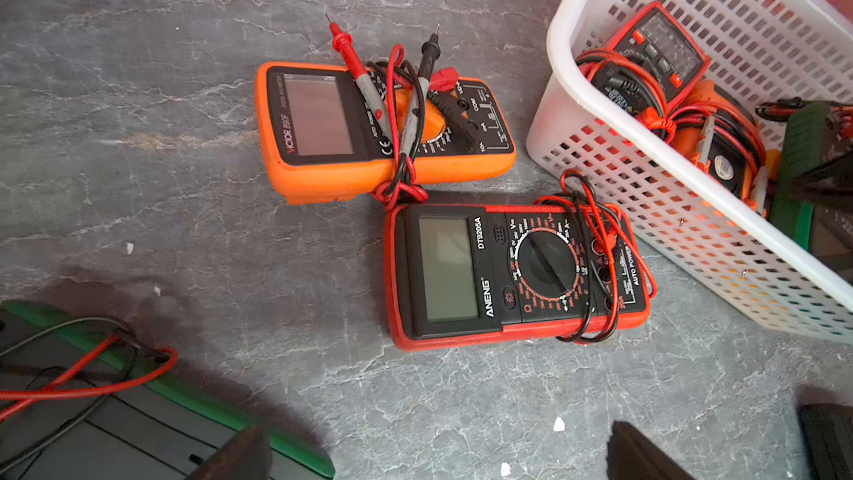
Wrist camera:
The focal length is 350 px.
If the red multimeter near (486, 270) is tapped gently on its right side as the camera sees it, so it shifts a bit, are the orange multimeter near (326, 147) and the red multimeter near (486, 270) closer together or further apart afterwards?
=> closer together
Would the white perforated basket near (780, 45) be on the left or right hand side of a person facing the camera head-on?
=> left
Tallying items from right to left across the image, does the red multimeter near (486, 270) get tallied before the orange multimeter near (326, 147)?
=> yes
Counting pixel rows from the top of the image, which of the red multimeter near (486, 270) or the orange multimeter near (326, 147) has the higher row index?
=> the red multimeter
